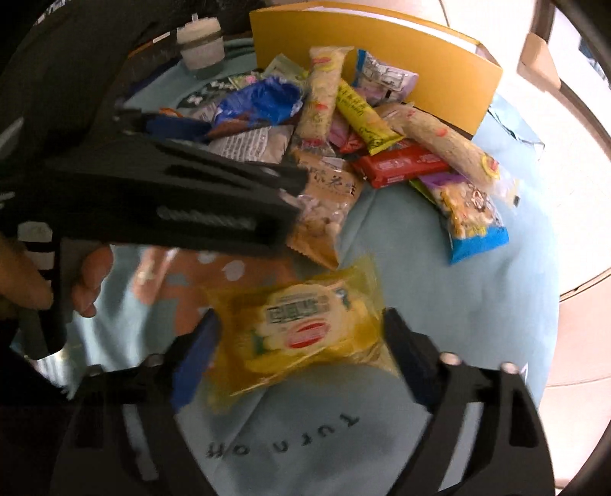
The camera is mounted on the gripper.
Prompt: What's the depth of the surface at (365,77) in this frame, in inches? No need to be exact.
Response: Roughly 8 inches.

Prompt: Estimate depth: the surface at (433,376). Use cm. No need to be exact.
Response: Close to 6 centimeters.

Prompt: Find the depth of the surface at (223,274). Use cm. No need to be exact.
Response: Estimated at 17 centimeters.

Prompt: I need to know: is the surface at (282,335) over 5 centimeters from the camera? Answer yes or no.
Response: yes

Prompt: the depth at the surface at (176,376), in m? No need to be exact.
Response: I'd say 0.06 meters.

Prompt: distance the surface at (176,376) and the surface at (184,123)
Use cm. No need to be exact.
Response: The distance is about 16 centimeters.

